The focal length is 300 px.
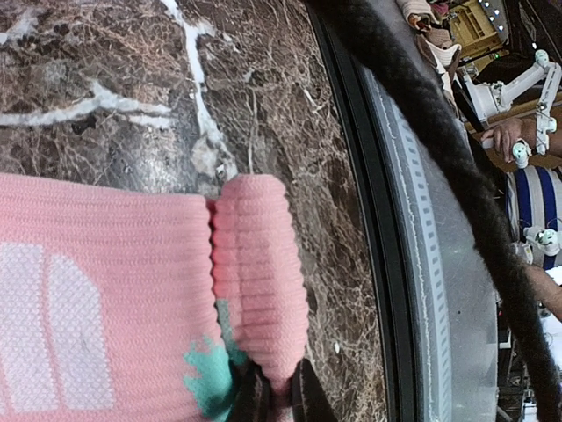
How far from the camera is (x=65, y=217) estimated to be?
0.206ft

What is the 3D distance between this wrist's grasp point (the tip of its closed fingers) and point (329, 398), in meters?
0.051

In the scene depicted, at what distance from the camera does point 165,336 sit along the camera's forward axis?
0.069 metres

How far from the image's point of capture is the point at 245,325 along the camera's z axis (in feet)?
0.269

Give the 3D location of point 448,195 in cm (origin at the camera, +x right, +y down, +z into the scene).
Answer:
(19.8, -1.9, 30.4)

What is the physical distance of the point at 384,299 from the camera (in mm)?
168

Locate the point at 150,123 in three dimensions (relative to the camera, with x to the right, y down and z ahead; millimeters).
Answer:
(-42, -30, 93)

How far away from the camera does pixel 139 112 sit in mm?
91

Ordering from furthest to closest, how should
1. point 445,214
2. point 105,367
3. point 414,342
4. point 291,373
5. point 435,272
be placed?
1. point 445,214
2. point 435,272
3. point 414,342
4. point 291,373
5. point 105,367

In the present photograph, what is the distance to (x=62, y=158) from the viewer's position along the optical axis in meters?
0.071

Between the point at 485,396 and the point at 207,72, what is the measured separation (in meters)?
0.598

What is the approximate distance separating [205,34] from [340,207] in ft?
0.354

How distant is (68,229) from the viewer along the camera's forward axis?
0.205 feet

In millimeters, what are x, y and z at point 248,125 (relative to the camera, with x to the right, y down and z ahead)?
(-11, -37, 123)

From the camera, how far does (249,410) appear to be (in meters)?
0.062

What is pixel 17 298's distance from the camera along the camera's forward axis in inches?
1.94

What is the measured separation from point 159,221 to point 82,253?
0.023 metres

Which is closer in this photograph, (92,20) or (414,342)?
(92,20)

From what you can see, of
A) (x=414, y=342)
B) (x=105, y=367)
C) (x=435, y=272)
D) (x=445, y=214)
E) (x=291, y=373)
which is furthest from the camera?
(x=445, y=214)

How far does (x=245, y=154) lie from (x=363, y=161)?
96mm

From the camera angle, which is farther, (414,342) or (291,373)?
(414,342)

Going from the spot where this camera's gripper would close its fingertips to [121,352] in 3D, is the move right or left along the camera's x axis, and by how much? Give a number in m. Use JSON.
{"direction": "left", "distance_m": 0.039}

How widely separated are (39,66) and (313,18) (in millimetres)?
187

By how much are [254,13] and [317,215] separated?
11.8 cm

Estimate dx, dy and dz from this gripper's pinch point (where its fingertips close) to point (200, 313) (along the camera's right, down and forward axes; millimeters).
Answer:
(-22, -27, -15)

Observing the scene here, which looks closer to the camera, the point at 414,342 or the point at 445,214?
the point at 414,342

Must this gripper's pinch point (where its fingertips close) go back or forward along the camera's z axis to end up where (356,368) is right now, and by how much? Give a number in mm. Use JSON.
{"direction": "forward", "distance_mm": 47}
